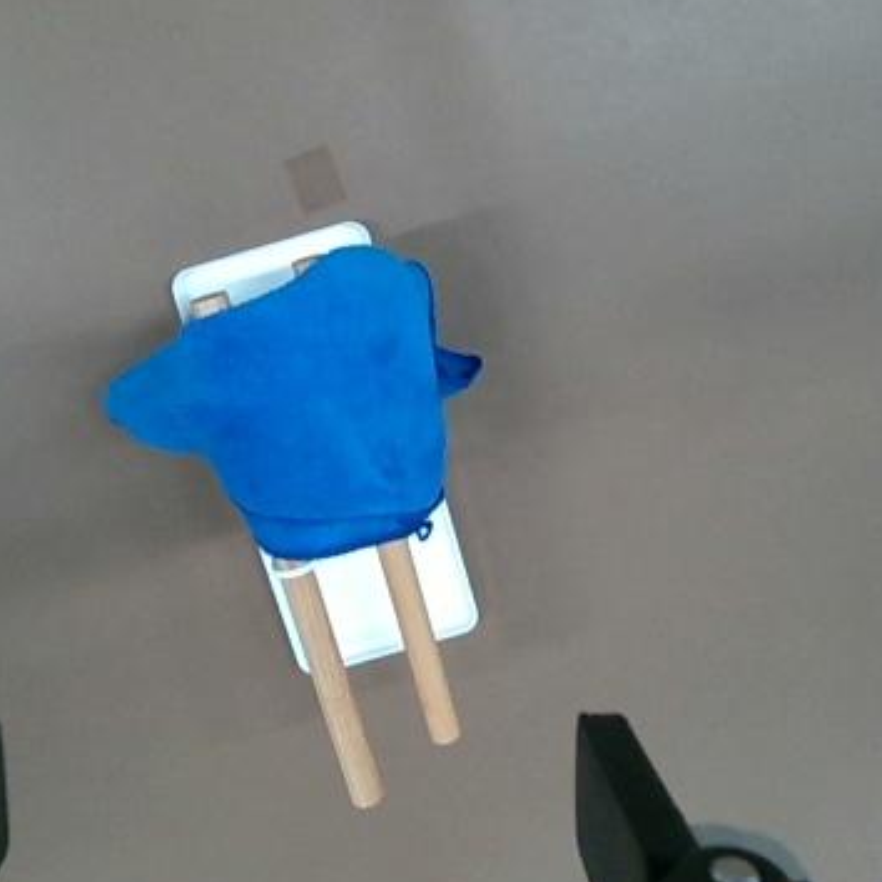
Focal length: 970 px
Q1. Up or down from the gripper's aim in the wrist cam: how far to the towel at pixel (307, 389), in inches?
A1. up 1.4 inches

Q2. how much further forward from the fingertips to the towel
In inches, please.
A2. roughly 8.5 inches

